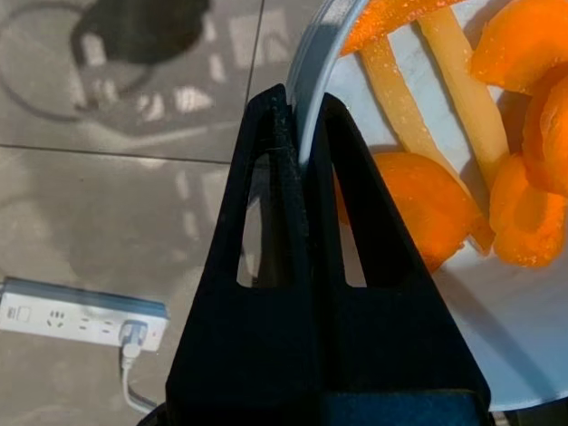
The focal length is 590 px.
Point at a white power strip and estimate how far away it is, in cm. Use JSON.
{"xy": [44, 308], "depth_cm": 72.6}
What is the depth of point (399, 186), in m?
0.14
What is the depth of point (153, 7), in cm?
66.3
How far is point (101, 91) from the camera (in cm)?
68.3
